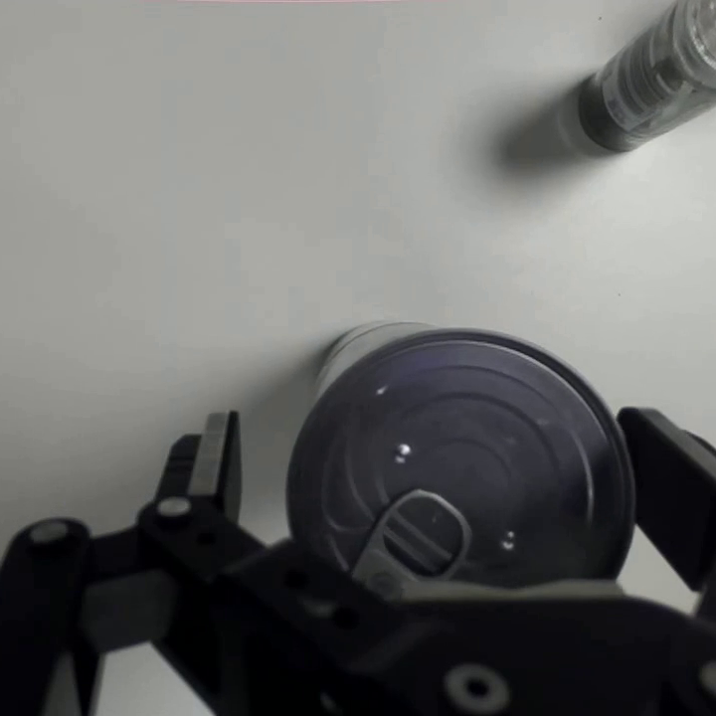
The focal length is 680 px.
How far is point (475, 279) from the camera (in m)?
0.349
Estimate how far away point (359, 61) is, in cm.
34.6
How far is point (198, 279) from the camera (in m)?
0.358
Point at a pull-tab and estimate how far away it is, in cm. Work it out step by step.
Position in the image: (421, 535)
Endpoints: (376, 524), (452, 573)
Apparent size = √((452 − 376)² + (573 − 524)²) = 90 px
Physical size ≈ 2.0 cm
Depth = focal length × physical size / apparent size = 680 × 2.0 / 90 = 15.1 cm
